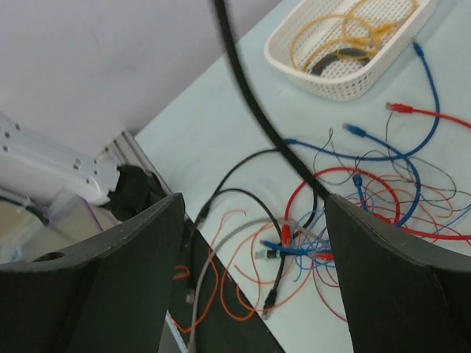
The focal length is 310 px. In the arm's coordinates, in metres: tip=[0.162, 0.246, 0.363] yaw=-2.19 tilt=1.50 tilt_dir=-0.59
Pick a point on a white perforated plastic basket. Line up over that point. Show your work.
White perforated plastic basket: pixel (346, 80)
Going straight down, the gripper lands at: (359, 311)
Gap right in the picture ≈ 0.056 m, ignoring height (the point only appears left of the landing spot because of the viewpoint)
Gap up in the picture ≈ 0.326 m
Picture right, in the arm's axes = (cos(yaw), sin(yaw)) = (cos(-2.19), sin(-2.19)) = (-0.580, -0.814)
Picture up, in the arm's axes = (-sin(yaw), cos(yaw)) = (0.814, -0.580)
Move = gap right × picture right + gap up × picture up = 0.056 × (-0.580, -0.814) + 0.326 × (0.814, -0.580) = (0.233, -0.235) m
Target = tip + move = (0.162, 0.246) + (0.233, -0.235) = (0.395, 0.011) m
Length of the move = √(0.233² + (-0.235)²) = 0.331 m
Lined up to begin with (within 0.02 m)? 0.331 ≥ 0.02, so no
